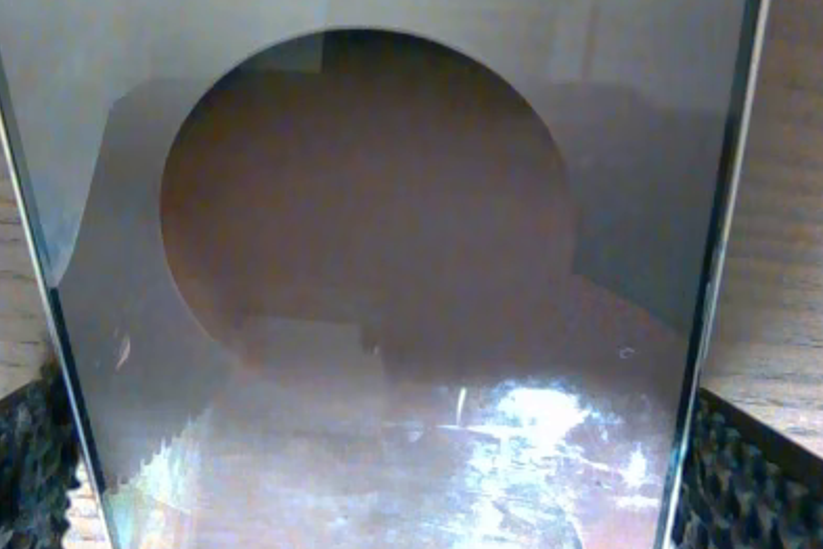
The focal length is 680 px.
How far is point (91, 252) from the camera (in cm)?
7.9
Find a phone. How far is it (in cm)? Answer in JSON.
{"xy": [369, 28], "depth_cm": 6.9}
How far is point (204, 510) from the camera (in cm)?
9.4
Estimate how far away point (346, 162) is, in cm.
7.5
